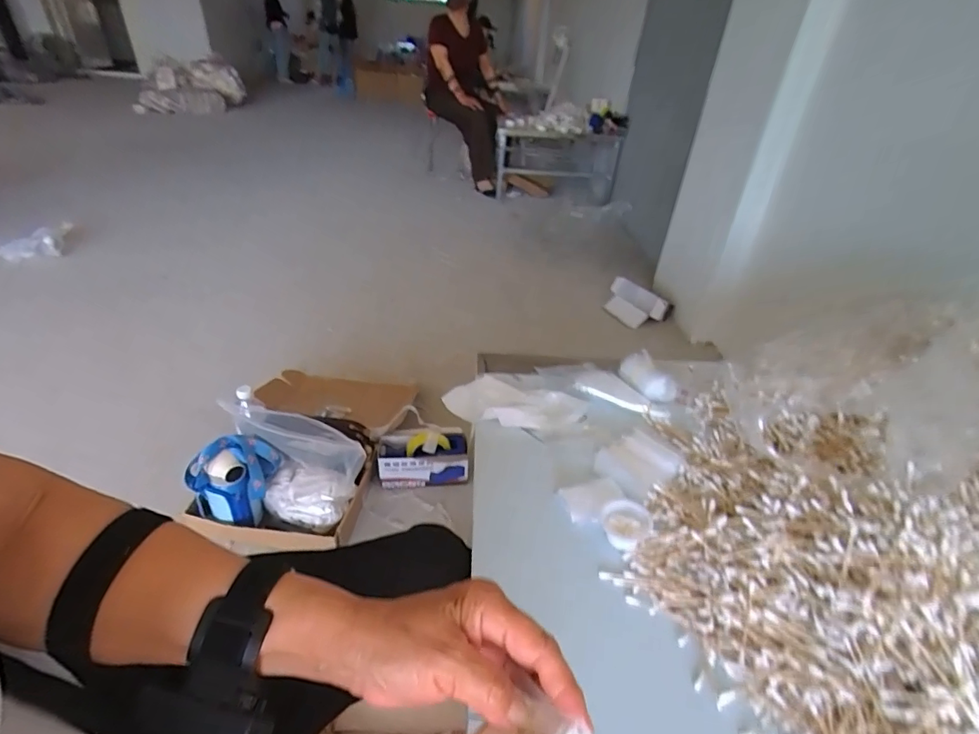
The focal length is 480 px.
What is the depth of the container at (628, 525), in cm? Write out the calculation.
Edge pixels: (625, 499), (625, 552)
True size: about 5.8 cm
Size in pixels = 552 - 499 = 53 px
Depth = focal length * true size / size in pixels = 480 * 5.8 / 53 = 52.5 cm
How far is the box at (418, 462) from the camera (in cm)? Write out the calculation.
Edge pixels: (376, 461), (469, 456)
True size: about 22.2 cm
Size in pixels = sqrt((469 - 376)^2 + (461 - 456)^2) = 93 px
Depth = focal length * true size / size in pixels = 480 * 22.2 / 93 = 114.6 cm
